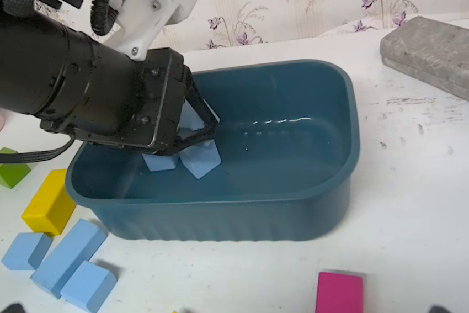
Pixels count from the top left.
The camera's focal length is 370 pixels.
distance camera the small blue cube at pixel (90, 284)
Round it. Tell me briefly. The camera is 30cm from the small blue cube at pixel (90, 284).
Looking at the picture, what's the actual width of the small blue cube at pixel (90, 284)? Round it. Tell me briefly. It's about 3cm across.
